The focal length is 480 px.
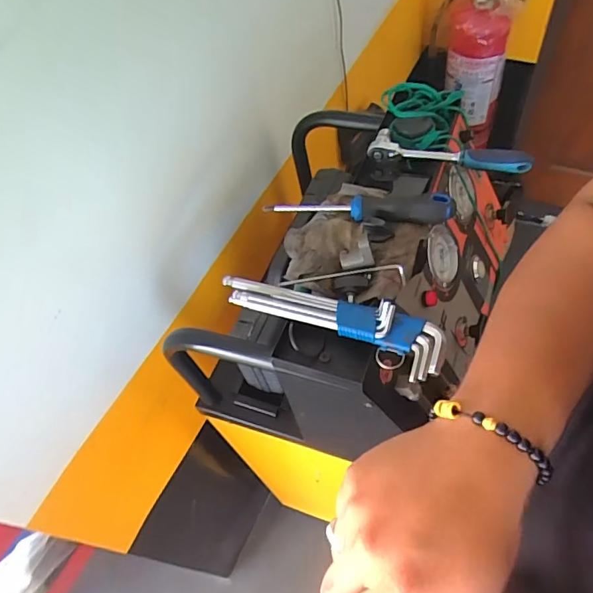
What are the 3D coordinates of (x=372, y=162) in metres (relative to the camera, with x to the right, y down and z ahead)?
(0.094, -0.161, 0.577)

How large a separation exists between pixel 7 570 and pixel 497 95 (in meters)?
1.686

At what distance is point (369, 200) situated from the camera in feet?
1.659

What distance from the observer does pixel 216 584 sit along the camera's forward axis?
1.196 m

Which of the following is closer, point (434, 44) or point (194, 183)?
point (194, 183)

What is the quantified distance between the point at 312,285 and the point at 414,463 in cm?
25.7

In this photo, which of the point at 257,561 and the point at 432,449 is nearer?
the point at 432,449

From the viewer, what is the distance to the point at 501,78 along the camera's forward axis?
127.2 cm

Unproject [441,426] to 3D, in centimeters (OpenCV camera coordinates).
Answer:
(8.2, 7.2, 25.4)

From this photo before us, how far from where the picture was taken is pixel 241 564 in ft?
3.997

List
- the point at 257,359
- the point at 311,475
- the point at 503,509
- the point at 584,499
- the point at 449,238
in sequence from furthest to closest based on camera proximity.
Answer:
1. the point at 311,475
2. the point at 449,238
3. the point at 257,359
4. the point at 584,499
5. the point at 503,509

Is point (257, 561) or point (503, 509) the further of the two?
point (257, 561)

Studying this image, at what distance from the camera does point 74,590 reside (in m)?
1.170

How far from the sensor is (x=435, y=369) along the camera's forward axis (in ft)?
1.316

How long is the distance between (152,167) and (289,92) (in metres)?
0.403

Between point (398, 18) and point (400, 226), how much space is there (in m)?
0.840

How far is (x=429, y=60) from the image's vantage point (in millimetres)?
1299

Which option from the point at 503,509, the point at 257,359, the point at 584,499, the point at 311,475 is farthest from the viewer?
the point at 311,475

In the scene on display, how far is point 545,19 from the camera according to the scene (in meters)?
1.225

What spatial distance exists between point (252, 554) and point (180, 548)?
39.1cm

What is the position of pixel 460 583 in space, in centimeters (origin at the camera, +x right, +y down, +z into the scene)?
(7.5, 13.0, 20.3)

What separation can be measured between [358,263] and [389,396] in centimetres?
13.8

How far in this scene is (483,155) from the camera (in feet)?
1.726
